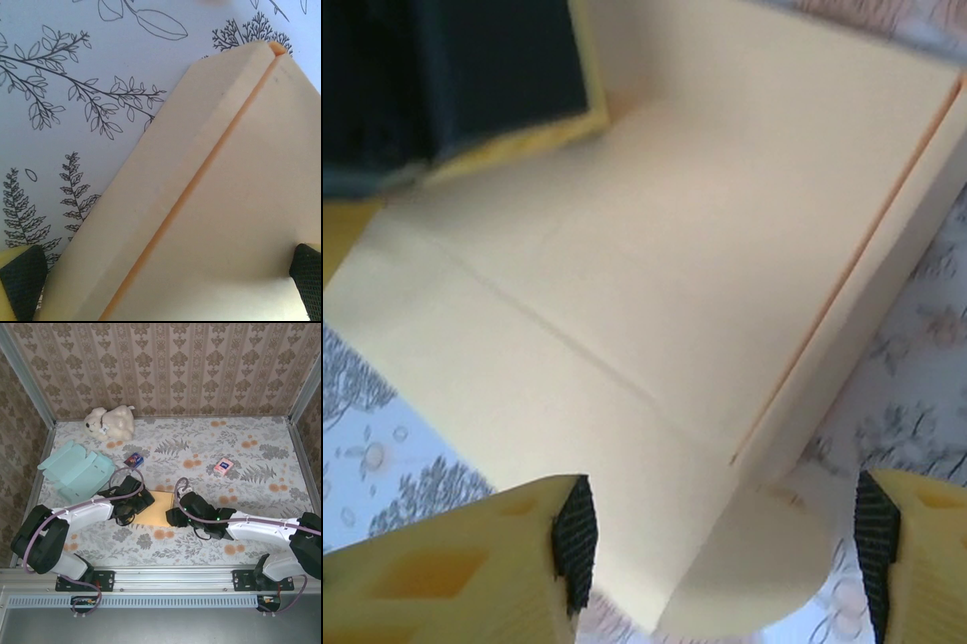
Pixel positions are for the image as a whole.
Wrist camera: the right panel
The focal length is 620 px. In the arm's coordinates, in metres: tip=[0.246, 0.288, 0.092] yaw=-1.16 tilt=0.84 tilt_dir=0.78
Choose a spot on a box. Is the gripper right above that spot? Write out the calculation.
Box: pixel (684, 236)
Spot straight below the gripper: (834, 487)
Gap right in the picture ≈ -0.023 m
Gap up in the picture ≈ 0.059 m
Picture right, in the arm's axes = (cos(yaw), sin(yaw)) = (cos(-1.16), sin(-1.16)) = (0.399, -0.917)
Picture up, in the arm's axes = (-sin(yaw), cos(yaw)) = (0.917, 0.399)
Move = gap right × picture right + gap up × picture up = -0.023 × (0.399, -0.917) + 0.059 × (0.917, 0.399) = (0.045, 0.045) m
New position = tip + move = (0.246, 0.288) + (0.045, 0.045) = (0.291, 0.333) m
Length of the move = √(0.045² + 0.045²) = 0.064 m
Lined up (within 0.02 m)? 0.064 ≥ 0.02, so no
